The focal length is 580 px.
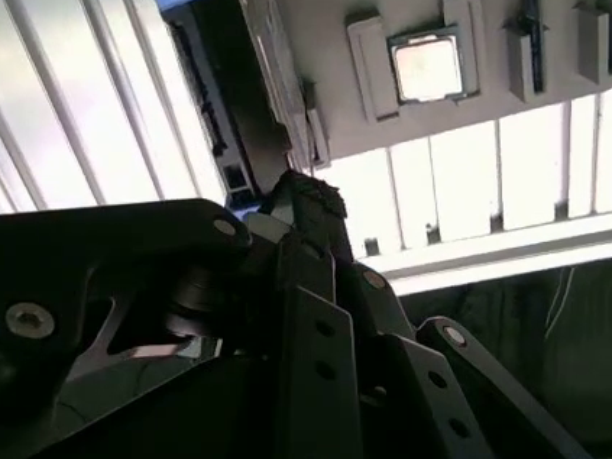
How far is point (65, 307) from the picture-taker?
0.243 feet

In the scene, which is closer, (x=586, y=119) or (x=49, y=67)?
(x=49, y=67)

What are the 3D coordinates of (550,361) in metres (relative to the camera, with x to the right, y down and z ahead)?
(0.636, 0.345, 1.531)

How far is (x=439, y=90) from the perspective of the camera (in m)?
0.308

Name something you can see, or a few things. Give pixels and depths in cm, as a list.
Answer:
- chip (427,67): 30.2 cm
- disk (235,58): 16.1 cm

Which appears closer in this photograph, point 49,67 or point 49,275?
point 49,275

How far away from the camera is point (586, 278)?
1.412 metres

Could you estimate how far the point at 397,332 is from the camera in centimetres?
11.2

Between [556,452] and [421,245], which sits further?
[421,245]

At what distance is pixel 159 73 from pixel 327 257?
0.232 meters

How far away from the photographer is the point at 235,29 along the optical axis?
157 millimetres

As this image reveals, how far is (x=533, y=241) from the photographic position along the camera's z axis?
0.380 m

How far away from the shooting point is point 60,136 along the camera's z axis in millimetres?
335

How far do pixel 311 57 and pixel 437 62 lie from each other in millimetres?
65

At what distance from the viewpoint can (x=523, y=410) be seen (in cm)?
10.2

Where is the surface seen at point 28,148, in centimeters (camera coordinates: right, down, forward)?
(-16.9, -4.9, 33.8)

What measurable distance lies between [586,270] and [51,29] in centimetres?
137.8
